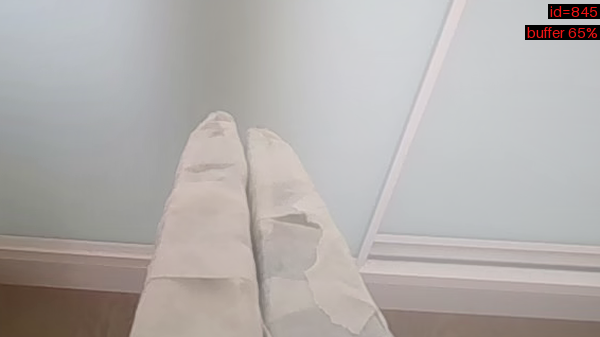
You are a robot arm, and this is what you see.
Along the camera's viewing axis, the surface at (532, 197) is 30.3 inches out.
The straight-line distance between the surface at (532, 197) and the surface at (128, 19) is 18.2 inches.
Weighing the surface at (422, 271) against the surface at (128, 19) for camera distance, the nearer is the surface at (128, 19).
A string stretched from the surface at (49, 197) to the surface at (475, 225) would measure 18.6 inches.
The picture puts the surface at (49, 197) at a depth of 28.4 inches.
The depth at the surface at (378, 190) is 29.1 inches.
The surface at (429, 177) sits 28.9 inches from the camera.
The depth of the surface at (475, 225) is 31.4 inches.
